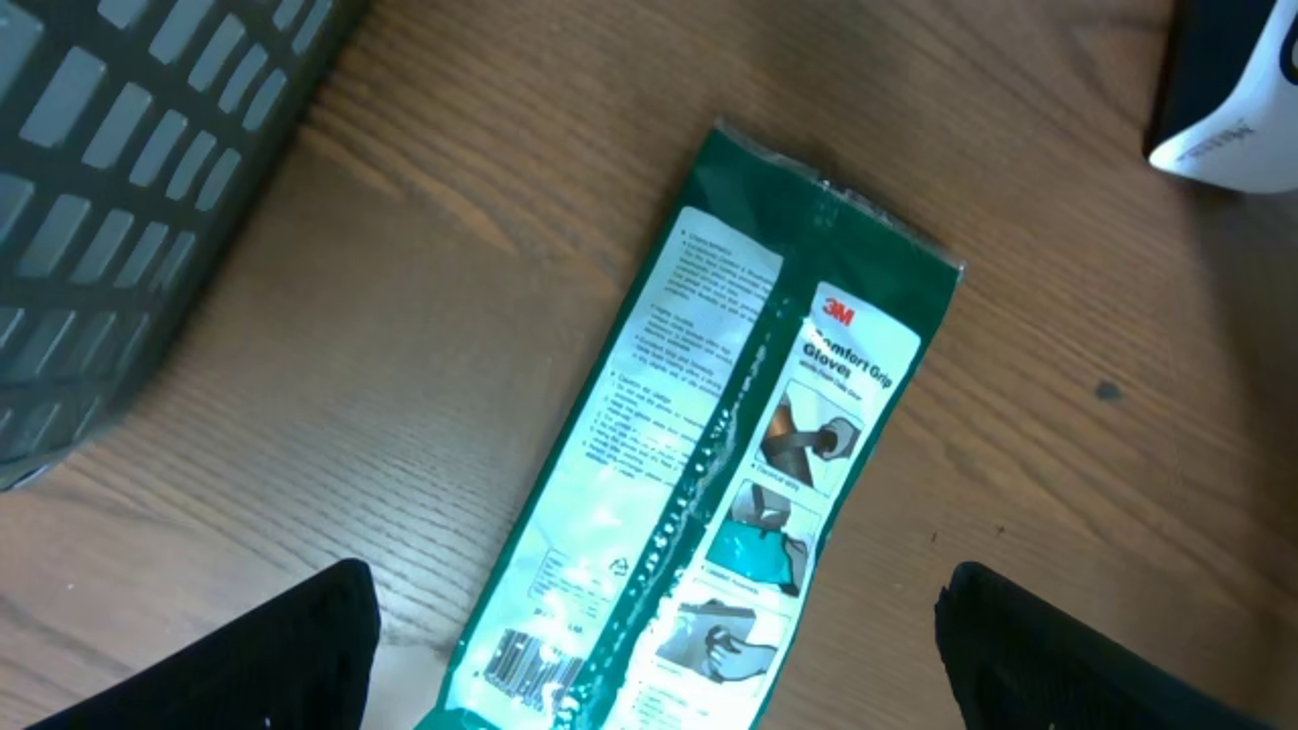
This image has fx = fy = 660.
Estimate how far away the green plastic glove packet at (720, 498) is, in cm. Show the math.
True size ≈ 12.8 cm
Edges: (566, 424), (822, 548)
Size in pixels = √((822 − 566)² + (548 − 424)²) = 284 px
Distance from the camera = focal length × true size ÷ size in pixels = 660 × 12.8 ÷ 284 = 29.7 cm
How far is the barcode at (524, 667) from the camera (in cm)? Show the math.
True size ≈ 3.4 cm
Edges: (496, 653), (567, 689)
Size in pixels = √((567 − 496)² + (689 − 653)²) = 80 px
Distance from the camera = focal length × true size ÷ size in pixels = 660 × 3.4 ÷ 80 = 28.1 cm
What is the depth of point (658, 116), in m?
0.328
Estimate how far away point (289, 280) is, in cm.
30.7
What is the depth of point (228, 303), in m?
0.303
